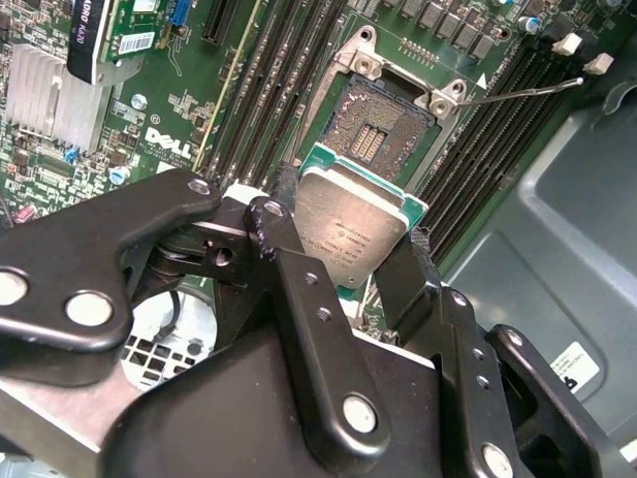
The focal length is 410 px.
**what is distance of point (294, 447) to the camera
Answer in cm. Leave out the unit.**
6.1

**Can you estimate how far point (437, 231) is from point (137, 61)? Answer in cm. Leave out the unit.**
18.7

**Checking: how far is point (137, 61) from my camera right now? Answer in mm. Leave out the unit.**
183

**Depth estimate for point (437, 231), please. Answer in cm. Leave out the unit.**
25.3

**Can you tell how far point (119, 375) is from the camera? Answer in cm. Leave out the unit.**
6.6

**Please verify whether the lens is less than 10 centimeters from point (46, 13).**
no

